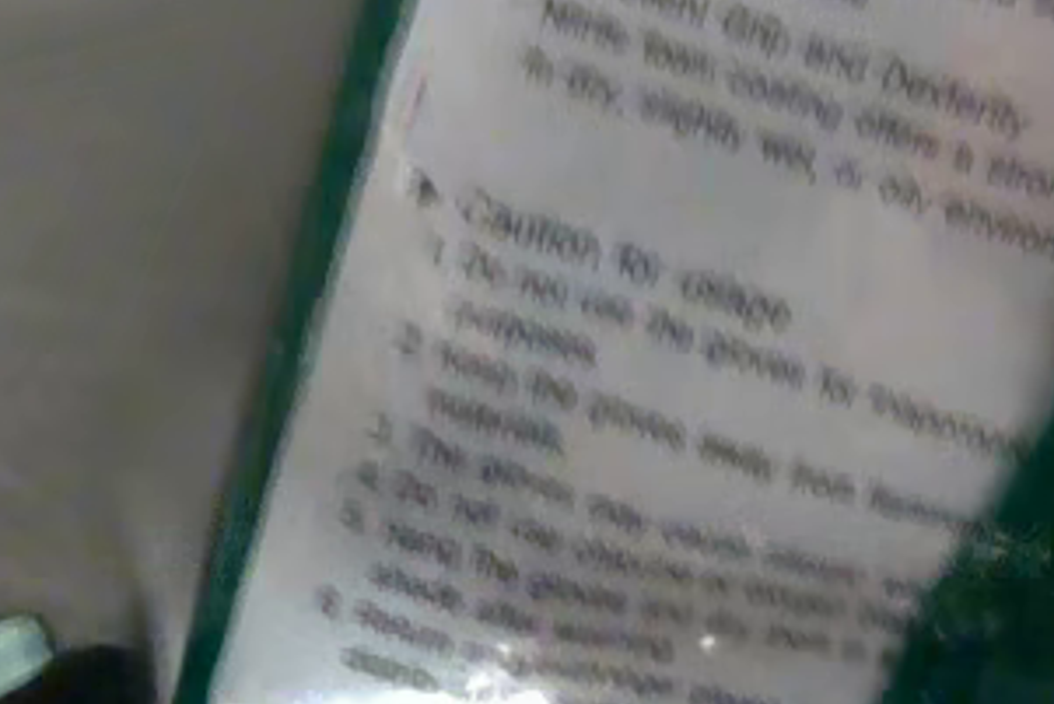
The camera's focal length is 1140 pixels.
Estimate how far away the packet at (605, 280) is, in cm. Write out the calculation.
Real size: about 5.8 cm
Edge pixels: (314, 203), (1051, 399)
Apparent size = sqrt((1051 - 314)^2 + (399 - 203)^2) = 763 px
Depth = focal length * real size / apparent size = 1140 * 5.8 / 763 = 8.7 cm
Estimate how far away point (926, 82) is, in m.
0.08
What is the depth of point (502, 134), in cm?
8.1
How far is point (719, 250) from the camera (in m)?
0.08
